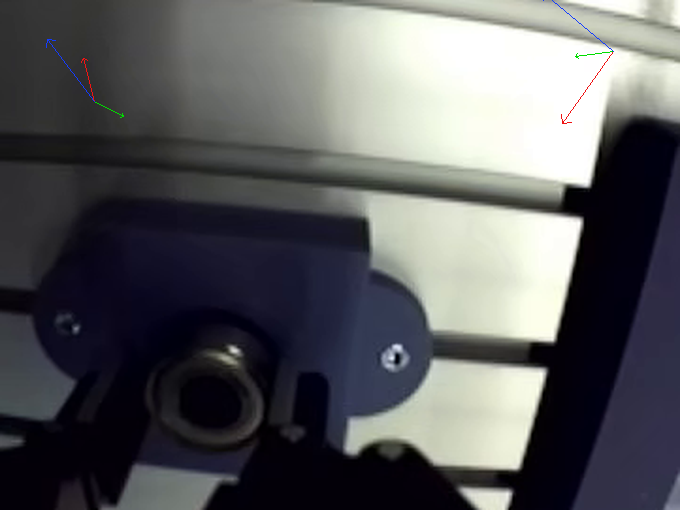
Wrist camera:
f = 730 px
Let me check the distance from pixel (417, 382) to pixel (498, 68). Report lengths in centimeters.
9.3
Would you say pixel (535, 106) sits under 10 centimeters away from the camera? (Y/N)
N
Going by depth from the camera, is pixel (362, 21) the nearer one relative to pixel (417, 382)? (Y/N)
Y
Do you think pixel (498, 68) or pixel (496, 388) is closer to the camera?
pixel (498, 68)
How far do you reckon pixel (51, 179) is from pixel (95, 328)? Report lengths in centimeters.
4.6
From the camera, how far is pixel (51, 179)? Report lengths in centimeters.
19.7
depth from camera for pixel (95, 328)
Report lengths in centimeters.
20.4
